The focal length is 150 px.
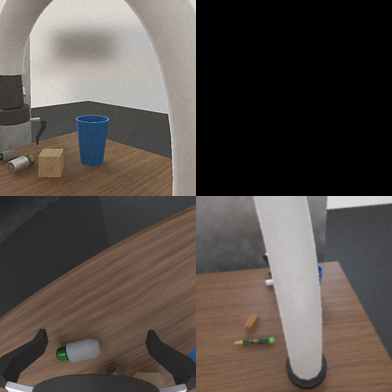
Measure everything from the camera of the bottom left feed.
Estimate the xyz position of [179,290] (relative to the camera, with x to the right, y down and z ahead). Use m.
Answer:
(0.086, -0.003, 0.141)

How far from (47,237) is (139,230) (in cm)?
57.7

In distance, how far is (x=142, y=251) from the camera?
0.12 metres

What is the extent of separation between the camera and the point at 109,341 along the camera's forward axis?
0.16 m

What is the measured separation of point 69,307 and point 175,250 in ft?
0.38

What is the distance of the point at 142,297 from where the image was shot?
14.0 centimetres

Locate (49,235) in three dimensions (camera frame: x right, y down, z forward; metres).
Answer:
(-0.296, -0.358, 0.832)

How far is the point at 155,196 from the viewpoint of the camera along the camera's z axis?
2.520 feet

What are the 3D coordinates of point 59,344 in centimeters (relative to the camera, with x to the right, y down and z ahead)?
(-4.3, 5.6, 15.6)

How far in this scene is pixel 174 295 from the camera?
142mm

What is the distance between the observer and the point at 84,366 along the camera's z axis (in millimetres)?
172

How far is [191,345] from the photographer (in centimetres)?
17.6

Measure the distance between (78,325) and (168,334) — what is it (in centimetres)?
10.8

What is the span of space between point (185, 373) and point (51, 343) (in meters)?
0.14

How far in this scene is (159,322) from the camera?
154mm

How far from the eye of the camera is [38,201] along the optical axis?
2.030ft
